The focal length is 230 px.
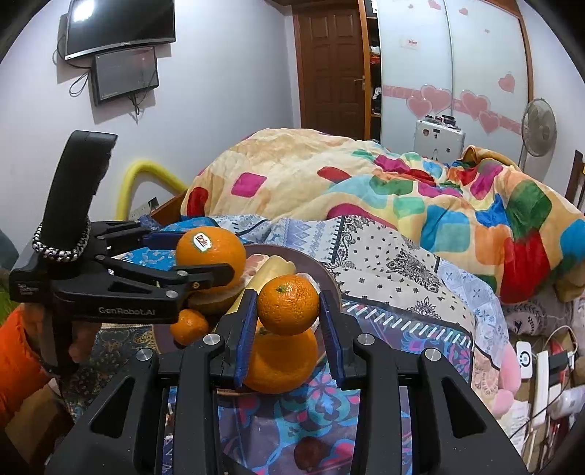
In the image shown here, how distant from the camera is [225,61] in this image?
52.12 inches

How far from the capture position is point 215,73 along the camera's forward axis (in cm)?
130.2

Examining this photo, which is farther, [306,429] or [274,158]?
[274,158]

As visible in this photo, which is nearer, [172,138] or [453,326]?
[453,326]

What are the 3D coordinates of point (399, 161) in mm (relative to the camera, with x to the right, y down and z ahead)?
(444, -318, 768)

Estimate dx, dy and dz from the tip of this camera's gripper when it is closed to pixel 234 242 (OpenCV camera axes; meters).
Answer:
(-0.045, -0.036, 0.060)

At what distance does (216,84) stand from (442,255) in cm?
178.9

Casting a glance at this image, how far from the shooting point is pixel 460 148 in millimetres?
1068

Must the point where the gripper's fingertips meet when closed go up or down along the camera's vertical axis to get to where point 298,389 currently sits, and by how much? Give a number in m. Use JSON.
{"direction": "down", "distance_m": 0.084}

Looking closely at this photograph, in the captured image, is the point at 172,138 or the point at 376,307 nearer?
the point at 376,307

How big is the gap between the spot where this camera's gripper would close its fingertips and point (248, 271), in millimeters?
121

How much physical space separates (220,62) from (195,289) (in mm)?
1893

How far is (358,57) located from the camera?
66.84 inches

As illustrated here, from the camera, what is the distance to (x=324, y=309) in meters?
0.10

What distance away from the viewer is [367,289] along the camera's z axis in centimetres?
23.5

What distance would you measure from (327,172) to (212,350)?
0.57 metres

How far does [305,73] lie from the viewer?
2085mm

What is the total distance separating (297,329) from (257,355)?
3.8 cm

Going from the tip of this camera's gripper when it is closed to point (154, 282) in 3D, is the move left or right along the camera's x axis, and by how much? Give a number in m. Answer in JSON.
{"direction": "left", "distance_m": 0.082}

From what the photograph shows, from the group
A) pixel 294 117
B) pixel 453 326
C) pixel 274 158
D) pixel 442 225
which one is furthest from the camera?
pixel 294 117

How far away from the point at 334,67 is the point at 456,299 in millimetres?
2625

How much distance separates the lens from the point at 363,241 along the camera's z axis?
14.22 inches

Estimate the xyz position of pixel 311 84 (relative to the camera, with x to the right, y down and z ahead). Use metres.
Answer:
(0.292, -1.834, 2.145)

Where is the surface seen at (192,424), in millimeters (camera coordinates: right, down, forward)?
(-24, 47, 40)

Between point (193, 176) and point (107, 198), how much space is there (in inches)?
25.97

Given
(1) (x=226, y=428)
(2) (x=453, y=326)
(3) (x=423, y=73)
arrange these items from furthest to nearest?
(3) (x=423, y=73) → (2) (x=453, y=326) → (1) (x=226, y=428)

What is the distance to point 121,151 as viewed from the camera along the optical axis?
924 mm
